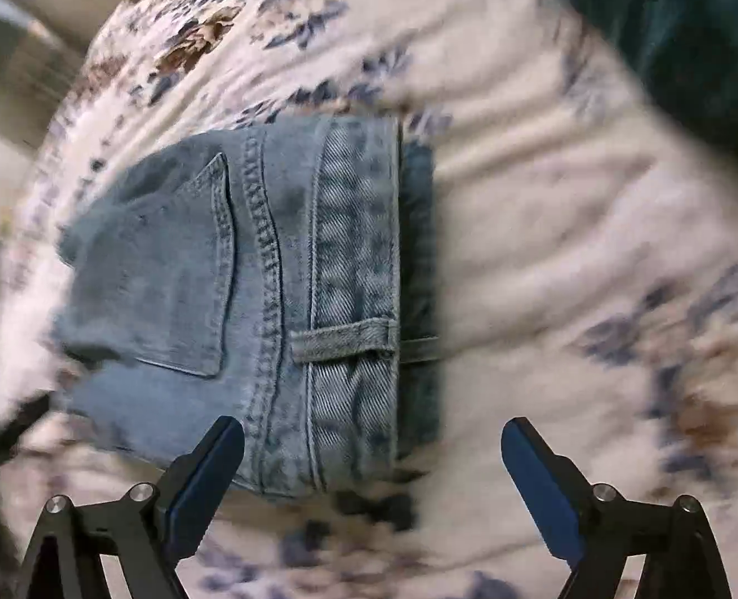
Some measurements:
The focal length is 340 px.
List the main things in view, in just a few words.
Folded denim garment, floral fabric, two gripper fingers

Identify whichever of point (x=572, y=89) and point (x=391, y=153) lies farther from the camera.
Point (x=572, y=89) is the more distant one.

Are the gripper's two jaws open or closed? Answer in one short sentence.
The gripper's two jaws are open.

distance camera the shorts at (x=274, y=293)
Estimated at 156 millimetres.

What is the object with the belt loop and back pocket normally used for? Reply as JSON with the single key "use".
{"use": "wearing on the lower body as clothing"}

